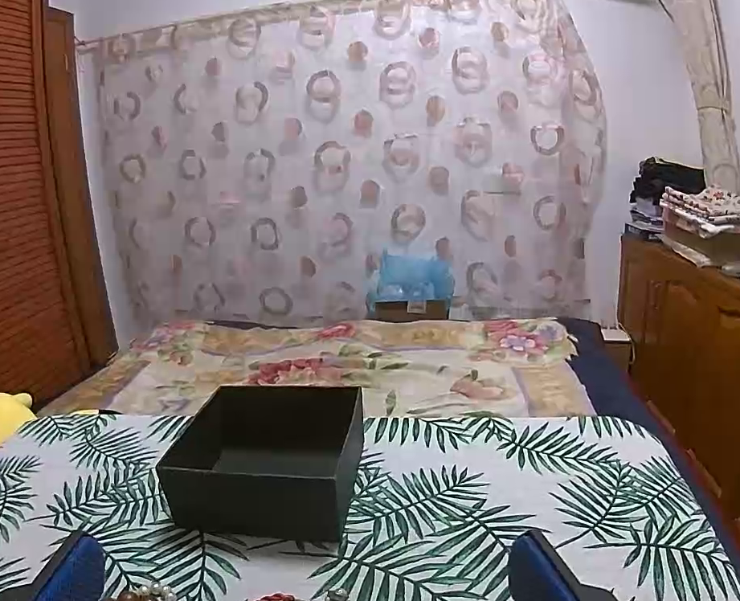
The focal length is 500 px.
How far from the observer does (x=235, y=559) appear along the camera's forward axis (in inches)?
11.33

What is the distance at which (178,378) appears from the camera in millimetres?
1284

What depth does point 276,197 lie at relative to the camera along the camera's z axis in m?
2.188

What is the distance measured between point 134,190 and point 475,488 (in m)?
2.324

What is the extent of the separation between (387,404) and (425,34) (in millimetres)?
1681

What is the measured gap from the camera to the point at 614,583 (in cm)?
24.8

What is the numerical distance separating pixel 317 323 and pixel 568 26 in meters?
1.867

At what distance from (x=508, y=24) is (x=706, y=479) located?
1946 millimetres

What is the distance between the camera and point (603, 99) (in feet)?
6.413

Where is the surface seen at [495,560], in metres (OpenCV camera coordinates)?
(0.086, 0.163, 0.281)

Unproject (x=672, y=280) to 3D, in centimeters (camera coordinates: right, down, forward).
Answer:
(115.7, -13.5, 164.2)

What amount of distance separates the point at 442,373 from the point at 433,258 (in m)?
1.034

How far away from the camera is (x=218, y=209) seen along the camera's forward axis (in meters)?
2.211

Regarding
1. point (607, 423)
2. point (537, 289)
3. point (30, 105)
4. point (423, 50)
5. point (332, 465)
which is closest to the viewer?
point (332, 465)

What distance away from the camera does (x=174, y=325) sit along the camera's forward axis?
5.208 ft

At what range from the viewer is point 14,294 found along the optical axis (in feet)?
3.518

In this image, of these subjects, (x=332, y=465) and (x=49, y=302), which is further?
(x=49, y=302)

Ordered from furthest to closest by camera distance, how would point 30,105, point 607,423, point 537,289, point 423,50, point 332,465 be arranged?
point 537,289 > point 423,50 > point 30,105 > point 607,423 > point 332,465

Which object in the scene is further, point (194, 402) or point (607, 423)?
point (194, 402)

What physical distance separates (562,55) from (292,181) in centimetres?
137.3

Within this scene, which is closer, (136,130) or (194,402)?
(194,402)

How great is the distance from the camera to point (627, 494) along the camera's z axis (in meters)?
0.331

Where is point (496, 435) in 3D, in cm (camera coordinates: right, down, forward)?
(11.6, 11.8, 42.6)
